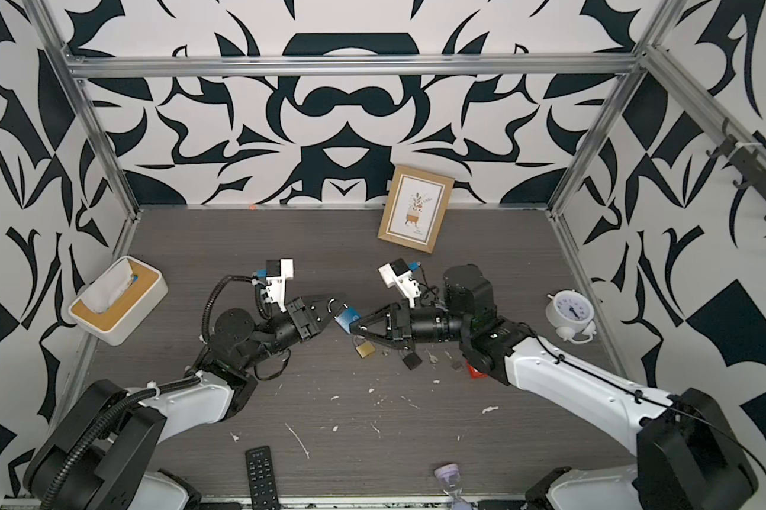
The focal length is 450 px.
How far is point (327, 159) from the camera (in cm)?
117.7
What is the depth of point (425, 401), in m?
0.900
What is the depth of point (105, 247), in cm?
117.5
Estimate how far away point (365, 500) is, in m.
0.790
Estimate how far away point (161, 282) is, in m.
1.021
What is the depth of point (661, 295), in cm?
90.5
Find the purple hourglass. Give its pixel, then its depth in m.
(463, 509), 0.756 m
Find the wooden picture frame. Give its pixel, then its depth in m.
(416, 205), 1.117 m
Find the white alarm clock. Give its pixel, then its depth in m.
(571, 313), 1.001 m
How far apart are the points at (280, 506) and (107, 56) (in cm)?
96.5
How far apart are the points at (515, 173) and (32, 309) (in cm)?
117.7
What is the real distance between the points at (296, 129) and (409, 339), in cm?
63.5
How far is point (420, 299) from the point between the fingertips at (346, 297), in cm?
12.4
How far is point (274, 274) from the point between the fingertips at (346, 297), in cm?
12.7
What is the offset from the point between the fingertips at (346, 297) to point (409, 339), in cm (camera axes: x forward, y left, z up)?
-7.6, -9.3, -5.7
